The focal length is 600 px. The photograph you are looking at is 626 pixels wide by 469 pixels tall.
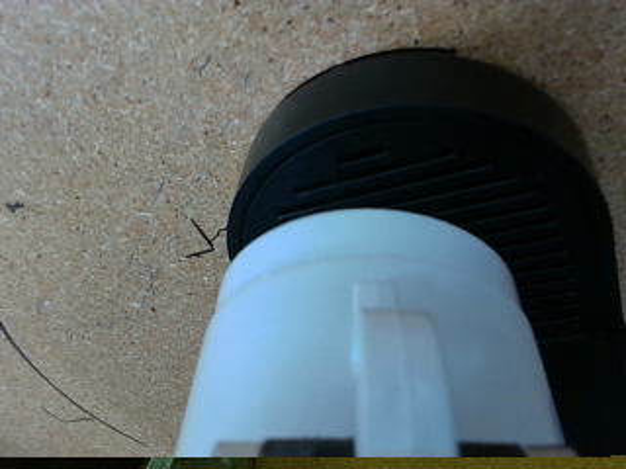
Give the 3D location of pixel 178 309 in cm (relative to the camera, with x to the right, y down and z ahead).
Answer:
(-6.5, 3.5, 27.1)

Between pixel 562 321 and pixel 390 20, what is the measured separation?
0.374 feet

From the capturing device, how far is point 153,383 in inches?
12.56

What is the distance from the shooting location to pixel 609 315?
7.78 inches

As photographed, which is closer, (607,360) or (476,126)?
(476,126)

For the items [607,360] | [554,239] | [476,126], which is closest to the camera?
[476,126]

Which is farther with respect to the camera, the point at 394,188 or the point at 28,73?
the point at 28,73

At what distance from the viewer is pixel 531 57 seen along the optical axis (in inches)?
6.74

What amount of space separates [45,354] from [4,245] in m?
0.081

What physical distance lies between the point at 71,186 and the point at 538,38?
0.554 feet

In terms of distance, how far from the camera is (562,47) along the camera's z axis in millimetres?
168

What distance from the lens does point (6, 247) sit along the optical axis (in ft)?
0.831

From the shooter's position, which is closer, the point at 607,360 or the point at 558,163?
the point at 558,163

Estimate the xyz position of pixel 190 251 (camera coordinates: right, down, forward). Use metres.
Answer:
(-0.054, 0.007, 0.243)

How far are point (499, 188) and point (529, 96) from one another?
0.027 meters

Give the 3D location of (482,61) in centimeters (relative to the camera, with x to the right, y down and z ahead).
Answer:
(4.5, -4.9, 17.1)

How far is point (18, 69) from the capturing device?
0.192 m

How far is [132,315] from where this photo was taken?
27.8 centimetres

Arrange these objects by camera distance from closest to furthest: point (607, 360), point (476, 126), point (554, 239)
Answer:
point (476, 126)
point (554, 239)
point (607, 360)

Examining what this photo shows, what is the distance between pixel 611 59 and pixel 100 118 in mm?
159

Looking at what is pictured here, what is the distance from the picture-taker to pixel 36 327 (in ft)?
0.962

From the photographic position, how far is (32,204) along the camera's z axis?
0.234 meters
